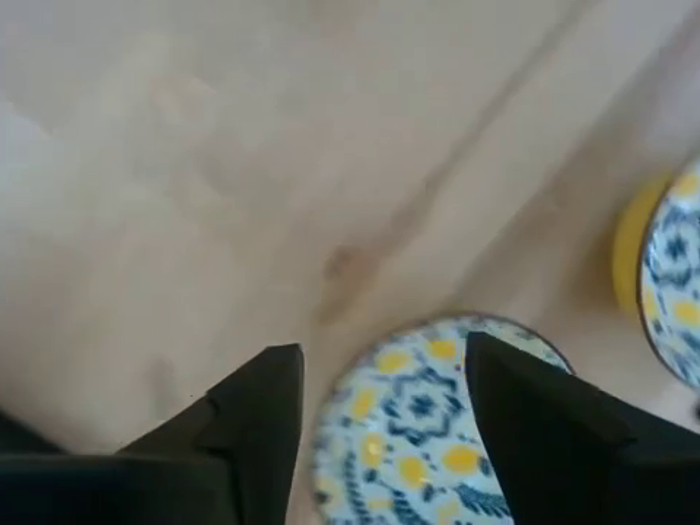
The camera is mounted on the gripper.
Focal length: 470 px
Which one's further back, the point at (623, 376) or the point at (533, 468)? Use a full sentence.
Comparing how far the point at (623, 376) and the point at (533, 468) are from the camera, the farther is the point at (623, 376).
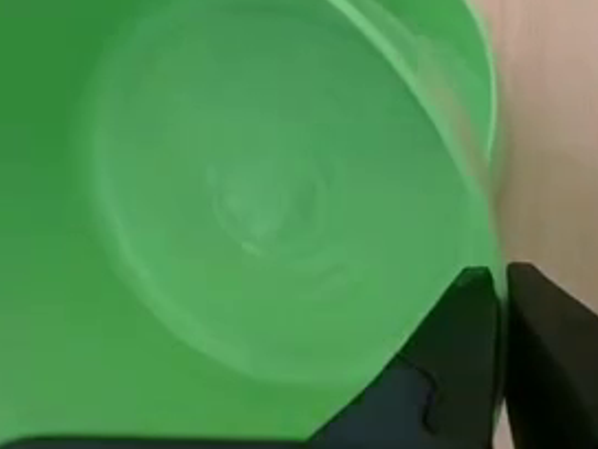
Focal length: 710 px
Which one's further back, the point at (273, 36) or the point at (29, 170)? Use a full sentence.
Comparing how far the point at (273, 36) and the point at (29, 170) are from the camera, the farther is the point at (29, 170).
